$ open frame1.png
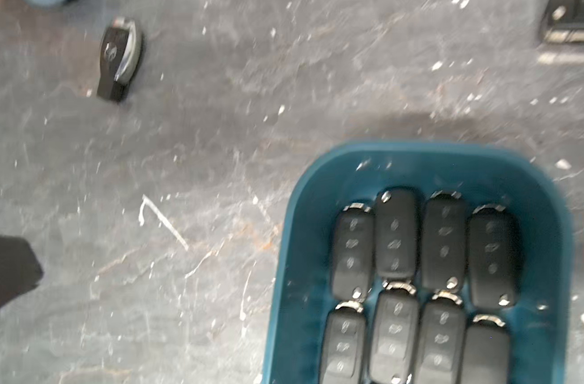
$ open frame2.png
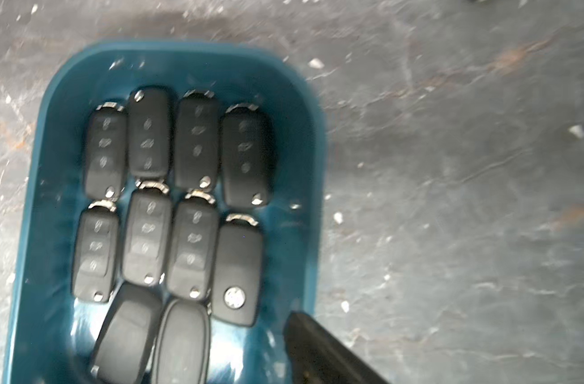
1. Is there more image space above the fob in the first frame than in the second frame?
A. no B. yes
B
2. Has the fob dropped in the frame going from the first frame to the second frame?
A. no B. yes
A
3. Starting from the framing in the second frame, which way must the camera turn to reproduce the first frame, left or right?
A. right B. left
B
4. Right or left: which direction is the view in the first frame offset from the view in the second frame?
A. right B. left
B
